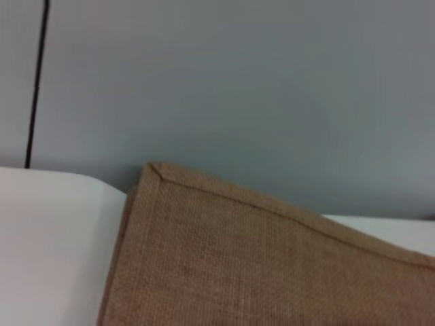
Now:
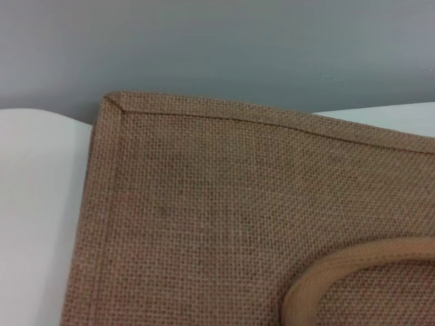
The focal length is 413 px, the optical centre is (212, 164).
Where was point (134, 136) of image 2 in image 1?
[167, 202]
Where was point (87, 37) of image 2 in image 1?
[148, 116]
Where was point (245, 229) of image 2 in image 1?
[253, 300]
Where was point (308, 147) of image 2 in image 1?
[308, 239]
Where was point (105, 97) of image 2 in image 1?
[148, 164]
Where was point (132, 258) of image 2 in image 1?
[157, 307]
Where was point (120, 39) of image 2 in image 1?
[173, 121]
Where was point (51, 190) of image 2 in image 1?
[90, 235]
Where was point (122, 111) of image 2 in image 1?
[161, 179]
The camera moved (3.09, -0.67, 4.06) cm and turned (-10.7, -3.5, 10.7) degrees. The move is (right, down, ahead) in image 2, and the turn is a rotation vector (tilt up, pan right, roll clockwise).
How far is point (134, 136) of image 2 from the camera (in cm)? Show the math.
Same point in image 1: (167, 202)
Lens distortion: small
Corrected for the turn = (167, 202) rotated by (10.7, 3.5, -10.7) degrees = (193, 130)
Shift in x = 193 - 134 = 59 px
Pixels from centre = 193 - 212 = -19 px
Depth = (focal length × move right - pixels from centre × move ahead) / shift = (413 × 3.09 - (-19) × 4.06) / 59 = (1276.17 - (-77.14)) / 59 = 1353.31 / 59 = 22.9 cm
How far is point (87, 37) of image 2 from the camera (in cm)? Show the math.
Same point in image 1: (148, 116)
Lens distortion: small
Corrected for the turn = (148, 116) rotated by (10.7, 3.5, -10.7) degrees = (156, 47)
Shift in x = 156 - 87 = 69 px
Pixels from centre = 156 - 212 = -56 px
Depth = (focal length × move right - pixels from centre × move ahead) / shift = (413 × 3.09 - (-56) × 4.06) / 69 = (1276.17 - (-227.36)) / 69 = 1503.53 / 69 = 21.8 cm
